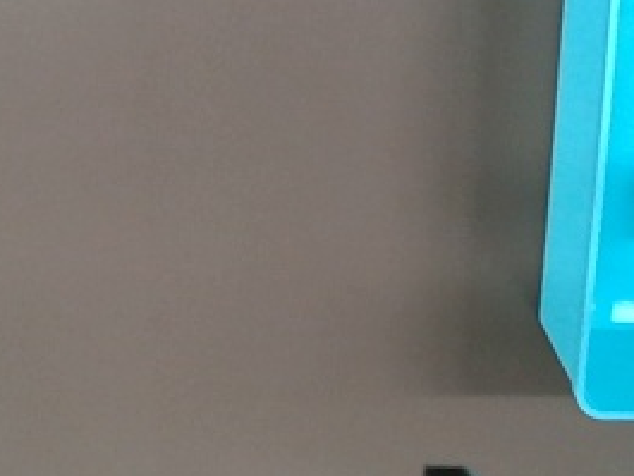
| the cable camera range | Not in the image |
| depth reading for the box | 53.0 cm |
